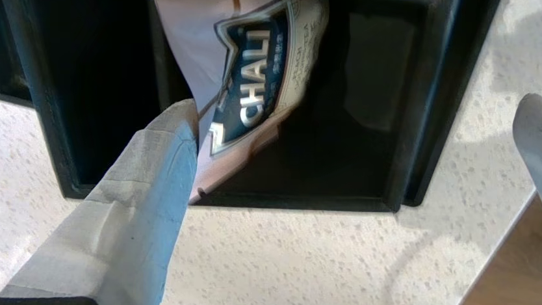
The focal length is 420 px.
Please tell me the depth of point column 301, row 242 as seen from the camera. The camera sees point column 301, row 242 at a depth of 28.0 cm.
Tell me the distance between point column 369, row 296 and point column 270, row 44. The distance from point column 369, row 296 to point column 270, row 44 is 22.0 cm.
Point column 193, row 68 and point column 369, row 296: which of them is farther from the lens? Ranking point column 193, row 68 and point column 369, row 296 by depth, the farther comes out as point column 369, row 296.
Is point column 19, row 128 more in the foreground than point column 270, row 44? No.
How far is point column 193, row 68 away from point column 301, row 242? Measured in 3D, the distance from point column 193, row 68 to point column 301, row 242 is 17.9 cm.
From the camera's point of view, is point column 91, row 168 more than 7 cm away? Yes.
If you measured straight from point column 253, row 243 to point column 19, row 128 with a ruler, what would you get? A straight line from point column 253, row 243 to point column 19, row 128 would be 17.3 cm long.
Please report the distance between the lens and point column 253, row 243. Point column 253, row 243 has a depth from the camera of 29.2 cm.
